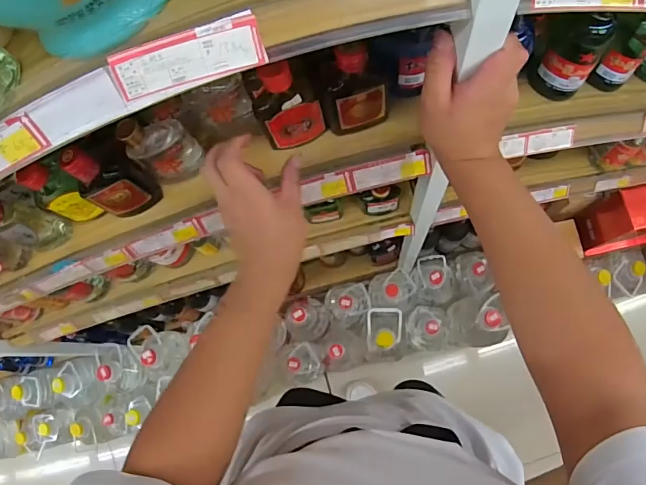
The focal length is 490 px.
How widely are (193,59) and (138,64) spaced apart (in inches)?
1.33

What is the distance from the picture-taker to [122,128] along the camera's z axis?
450mm

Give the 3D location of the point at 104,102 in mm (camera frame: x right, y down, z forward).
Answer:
(-138, -95, 282)

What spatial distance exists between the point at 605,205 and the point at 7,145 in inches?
46.39

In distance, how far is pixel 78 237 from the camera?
0.569 metres

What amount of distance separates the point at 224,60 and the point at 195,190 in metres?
0.309

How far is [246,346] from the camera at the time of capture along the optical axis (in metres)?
0.423

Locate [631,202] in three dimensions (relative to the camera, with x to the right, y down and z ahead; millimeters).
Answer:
(664, -117, 906)

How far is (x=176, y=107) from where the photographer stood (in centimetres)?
55.7

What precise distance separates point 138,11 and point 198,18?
0.037 meters

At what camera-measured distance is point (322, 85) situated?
0.502m

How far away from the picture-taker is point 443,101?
36.3 centimetres

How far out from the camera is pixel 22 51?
282mm

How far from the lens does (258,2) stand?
10.34 inches

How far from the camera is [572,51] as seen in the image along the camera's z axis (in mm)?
452

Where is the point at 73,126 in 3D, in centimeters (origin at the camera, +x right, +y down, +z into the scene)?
(-16.2, -8.3, 28.7)
